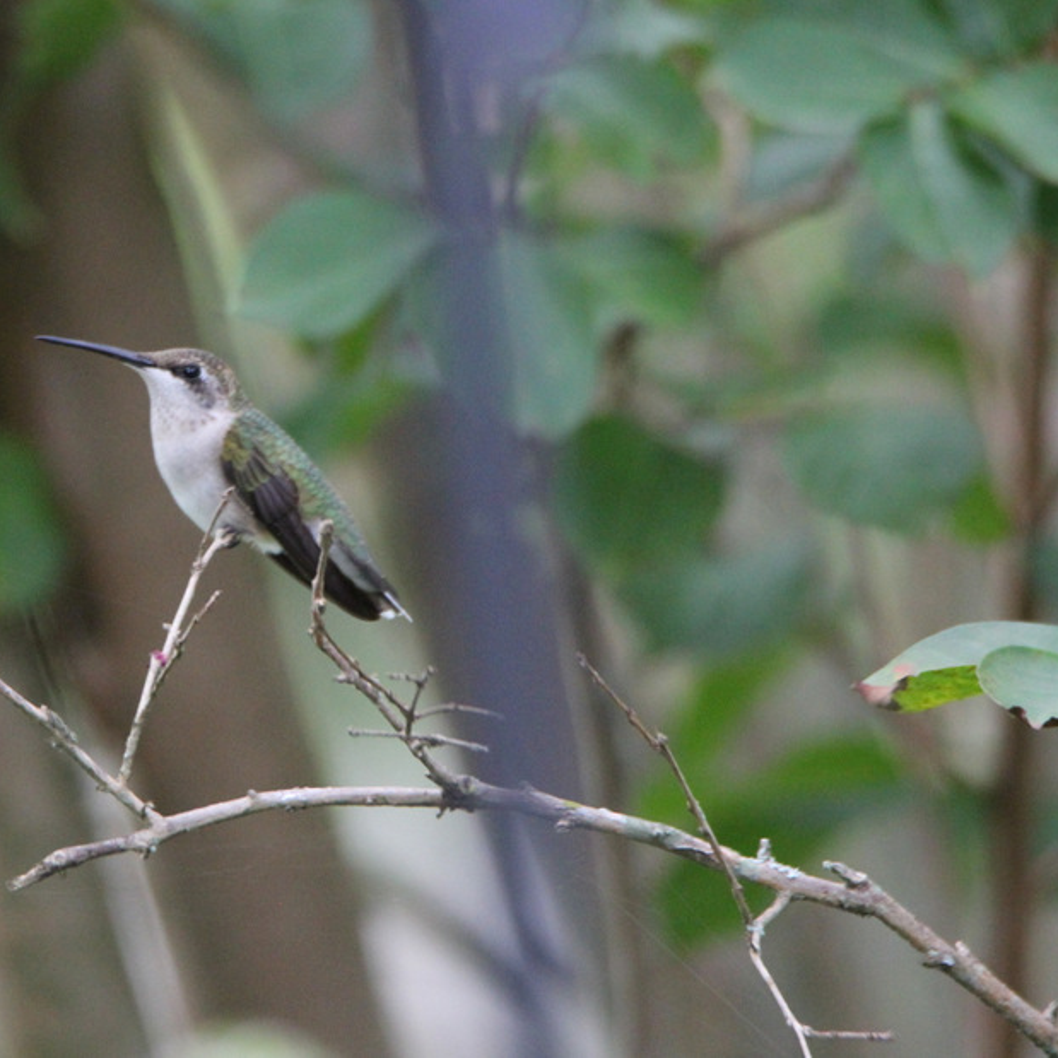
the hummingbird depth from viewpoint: 0.434 m
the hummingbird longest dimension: 0.077 m
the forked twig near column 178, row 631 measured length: 0.051 m
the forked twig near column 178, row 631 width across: 0.004 m
